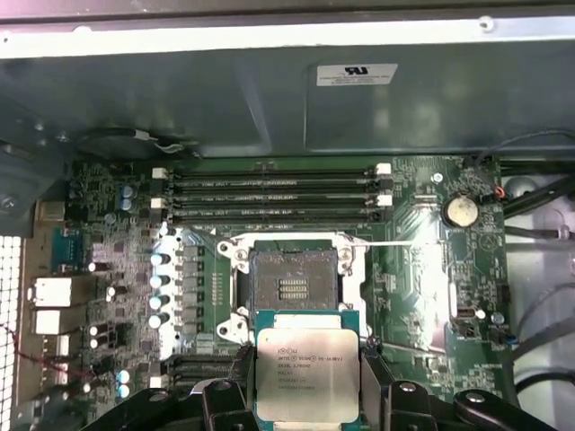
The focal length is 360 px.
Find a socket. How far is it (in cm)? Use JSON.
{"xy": [292, 285], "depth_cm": 24.0}
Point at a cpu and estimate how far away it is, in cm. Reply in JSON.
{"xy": [307, 360], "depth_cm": 14.8}
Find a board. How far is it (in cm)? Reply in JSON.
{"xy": [422, 297], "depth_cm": 23.8}
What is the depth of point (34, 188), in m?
0.196
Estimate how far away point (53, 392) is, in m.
0.228
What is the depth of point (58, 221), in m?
0.244
